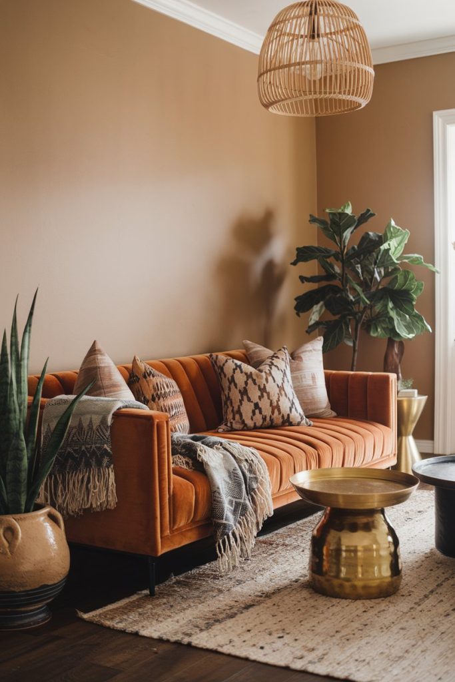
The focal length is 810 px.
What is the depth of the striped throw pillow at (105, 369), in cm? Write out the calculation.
Opposite edges: (73, 393), (132, 393)
Real size ≈ 24.0 cm
Apparent size = 132 − 73 = 59 px
Distance = focal length × real size / apparent size = 810 × 24.0 / 59 = 329.5 cm
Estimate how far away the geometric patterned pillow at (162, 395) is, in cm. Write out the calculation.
Opposite edges: (129, 371), (189, 426)
Real size ≈ 36.1 cm
Apparent size = √((189 − 129)² + (426 − 371)²) = 81 px
Distance = focal length × real size / apparent size = 810 × 36.1 / 81 = 361.0 cm
